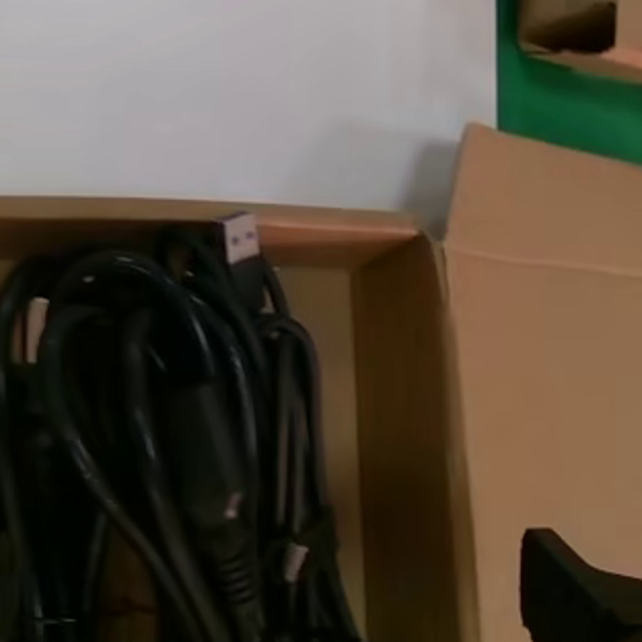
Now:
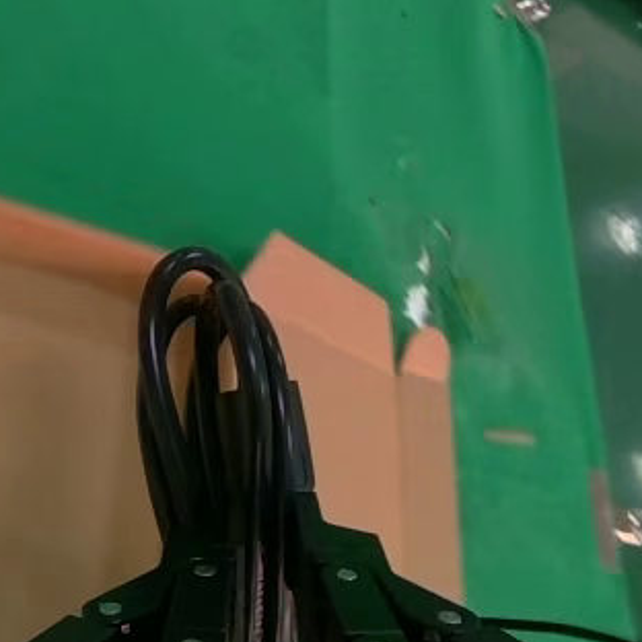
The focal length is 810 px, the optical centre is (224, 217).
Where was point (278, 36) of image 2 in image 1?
out of view
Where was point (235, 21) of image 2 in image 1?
out of view
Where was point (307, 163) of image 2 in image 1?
out of view
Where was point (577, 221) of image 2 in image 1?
out of view
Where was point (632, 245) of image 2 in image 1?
out of view
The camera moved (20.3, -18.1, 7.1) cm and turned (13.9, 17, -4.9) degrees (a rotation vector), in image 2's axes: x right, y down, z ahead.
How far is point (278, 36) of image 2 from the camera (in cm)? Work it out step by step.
Same point in image 1: out of view, so can't triangulate
Depth ≈ 64.0 cm
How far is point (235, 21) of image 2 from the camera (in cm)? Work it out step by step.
Same point in image 1: out of view, so can't triangulate
Depth ≈ 61.8 cm
